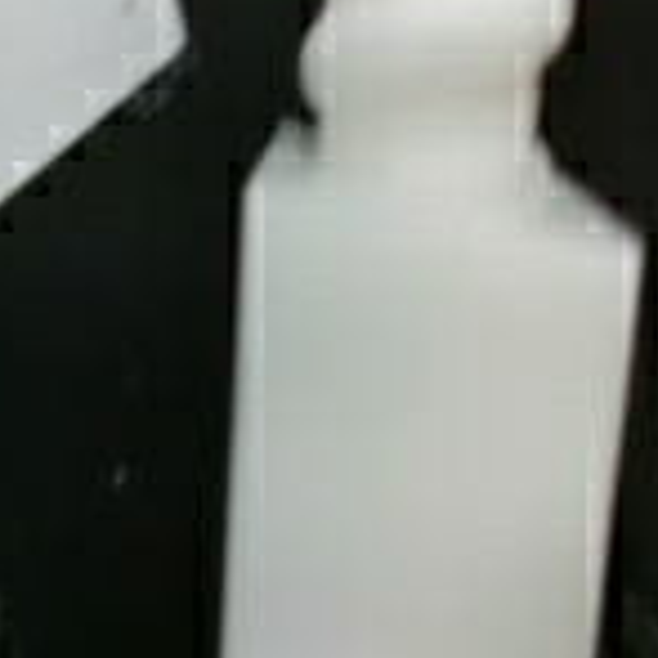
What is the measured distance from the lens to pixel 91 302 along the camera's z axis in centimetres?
8.9

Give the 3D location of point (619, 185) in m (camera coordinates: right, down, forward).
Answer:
(0.033, -0.009, 0.085)

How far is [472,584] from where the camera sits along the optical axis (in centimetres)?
6.0

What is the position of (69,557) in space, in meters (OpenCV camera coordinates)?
(-0.035, 0.018, 0.094)

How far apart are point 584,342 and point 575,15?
33mm

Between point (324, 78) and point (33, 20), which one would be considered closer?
point (324, 78)

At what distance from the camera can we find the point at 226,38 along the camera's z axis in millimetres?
83

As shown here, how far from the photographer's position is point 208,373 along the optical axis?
9.0 centimetres

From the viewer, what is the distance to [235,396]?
0.090 meters

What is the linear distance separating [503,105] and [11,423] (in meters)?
0.067

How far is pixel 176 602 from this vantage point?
9.5 cm

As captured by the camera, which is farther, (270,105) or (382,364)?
(270,105)

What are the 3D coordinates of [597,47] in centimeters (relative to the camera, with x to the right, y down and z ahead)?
(3.0, -1.8, 8.3)

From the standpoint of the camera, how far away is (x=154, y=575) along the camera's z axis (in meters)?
0.094

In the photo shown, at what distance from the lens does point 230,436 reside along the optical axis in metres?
0.091

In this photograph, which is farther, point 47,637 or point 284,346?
point 47,637

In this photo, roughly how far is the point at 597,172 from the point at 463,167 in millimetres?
31

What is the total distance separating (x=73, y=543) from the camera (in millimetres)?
94

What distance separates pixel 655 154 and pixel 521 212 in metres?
0.033

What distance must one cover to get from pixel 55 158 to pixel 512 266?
0.057 metres
